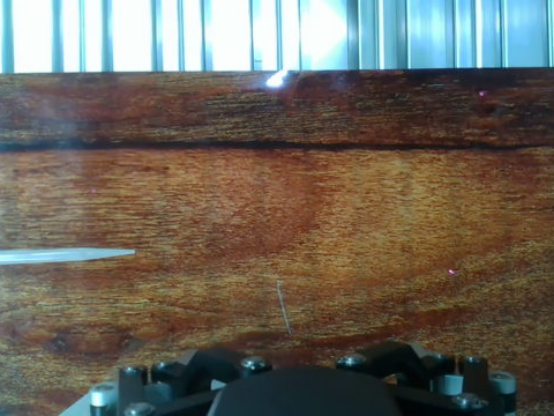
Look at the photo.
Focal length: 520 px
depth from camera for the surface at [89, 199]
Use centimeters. I'd estimate 43.3 cm.
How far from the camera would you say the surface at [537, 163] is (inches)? 16.3 in from the camera.
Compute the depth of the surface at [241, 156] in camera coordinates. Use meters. It's 0.427 m away.
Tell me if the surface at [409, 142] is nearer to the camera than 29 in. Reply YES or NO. YES
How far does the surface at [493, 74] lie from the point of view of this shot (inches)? Roughly 16.3 in from the viewpoint.
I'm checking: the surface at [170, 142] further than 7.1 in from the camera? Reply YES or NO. YES
